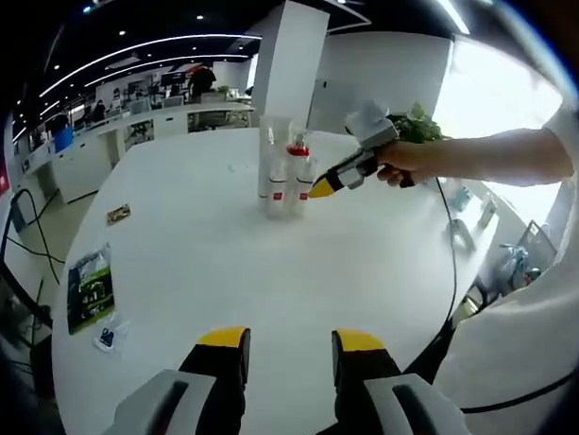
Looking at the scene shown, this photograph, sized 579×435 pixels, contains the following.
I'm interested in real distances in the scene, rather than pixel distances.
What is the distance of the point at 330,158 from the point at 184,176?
0.536 m

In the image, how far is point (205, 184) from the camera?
464 mm

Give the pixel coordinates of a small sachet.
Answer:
[110, 339]

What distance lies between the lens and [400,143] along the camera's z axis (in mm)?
259

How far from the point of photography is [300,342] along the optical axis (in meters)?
0.201

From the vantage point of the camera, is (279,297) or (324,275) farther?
(324,275)

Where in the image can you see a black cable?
[454,265]

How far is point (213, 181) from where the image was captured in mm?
483

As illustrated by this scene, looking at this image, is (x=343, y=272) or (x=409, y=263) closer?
(x=343, y=272)

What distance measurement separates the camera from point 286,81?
223.5 cm

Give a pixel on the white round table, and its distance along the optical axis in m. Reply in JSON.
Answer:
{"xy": [267, 268], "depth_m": 0.288}

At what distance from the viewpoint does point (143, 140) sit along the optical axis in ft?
9.925

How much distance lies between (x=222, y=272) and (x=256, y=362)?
0.447 feet

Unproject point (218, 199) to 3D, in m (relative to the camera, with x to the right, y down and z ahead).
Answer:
(-0.154, -0.042, 0.417)

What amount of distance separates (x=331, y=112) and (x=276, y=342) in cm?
341.6

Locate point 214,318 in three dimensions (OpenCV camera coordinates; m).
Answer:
(-0.092, 0.120, 0.209)

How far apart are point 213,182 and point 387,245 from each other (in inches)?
17.00

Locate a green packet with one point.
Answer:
(88, 295)

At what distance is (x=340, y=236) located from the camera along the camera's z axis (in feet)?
1.221

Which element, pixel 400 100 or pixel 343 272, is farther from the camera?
pixel 400 100

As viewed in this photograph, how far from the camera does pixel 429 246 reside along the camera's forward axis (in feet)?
1.309
